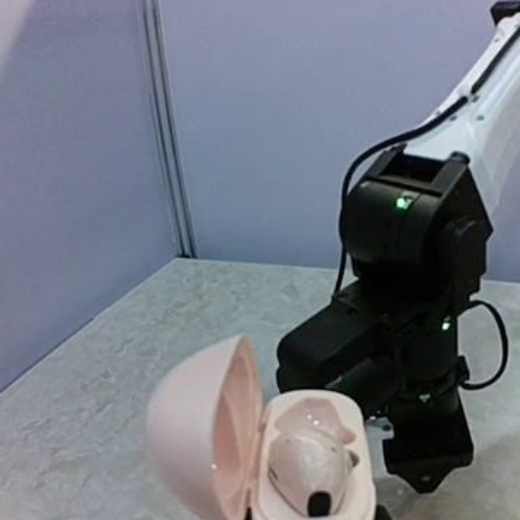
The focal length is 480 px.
Estimate the camera's range to the pink charging case at 210,431. A rough figure will do. Answer: 0.07 metres
what depth is the white earbud at 311,464 at
A rough figure will do. Answer: 0.07 metres
Could you tell me whether the white earbud at 311,464 would fit into a gap 0.03 metres wide? Answer: Yes
